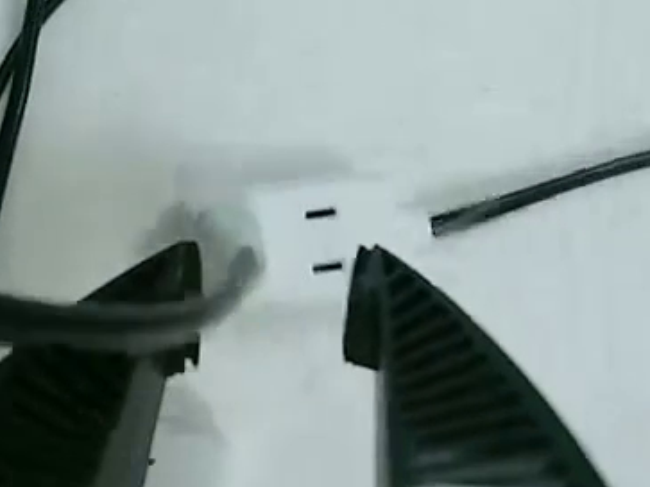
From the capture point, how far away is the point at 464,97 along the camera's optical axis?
0.691ft

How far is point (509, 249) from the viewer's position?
0.21 meters

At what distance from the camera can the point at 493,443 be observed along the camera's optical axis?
95 millimetres

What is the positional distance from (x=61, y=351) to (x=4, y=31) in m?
0.12

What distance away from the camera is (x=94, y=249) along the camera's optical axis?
0.639 ft

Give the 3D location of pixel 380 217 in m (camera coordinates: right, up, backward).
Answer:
(0.013, 0.006, -0.197)

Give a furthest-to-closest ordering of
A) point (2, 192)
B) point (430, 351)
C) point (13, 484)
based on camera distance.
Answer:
point (2, 192) > point (430, 351) > point (13, 484)

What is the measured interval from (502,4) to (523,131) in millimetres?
34

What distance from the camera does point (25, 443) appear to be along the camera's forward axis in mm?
90

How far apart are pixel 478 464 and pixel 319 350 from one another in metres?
0.11

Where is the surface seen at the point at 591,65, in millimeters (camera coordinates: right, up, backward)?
(68, 46, -214)

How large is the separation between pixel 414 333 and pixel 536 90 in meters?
0.12

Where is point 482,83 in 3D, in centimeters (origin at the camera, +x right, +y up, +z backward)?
(4.0, 4.1, -21.1)

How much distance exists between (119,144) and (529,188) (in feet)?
0.34

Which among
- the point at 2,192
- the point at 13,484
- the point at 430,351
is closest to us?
the point at 13,484

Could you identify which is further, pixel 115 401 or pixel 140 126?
pixel 140 126

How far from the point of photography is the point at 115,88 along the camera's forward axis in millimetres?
200

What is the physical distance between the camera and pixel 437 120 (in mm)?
209

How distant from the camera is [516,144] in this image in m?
0.21

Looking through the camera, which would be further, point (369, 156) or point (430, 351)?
point (369, 156)

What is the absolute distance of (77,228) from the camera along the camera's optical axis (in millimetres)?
195

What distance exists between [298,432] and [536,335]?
62mm

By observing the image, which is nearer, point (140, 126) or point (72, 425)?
point (72, 425)
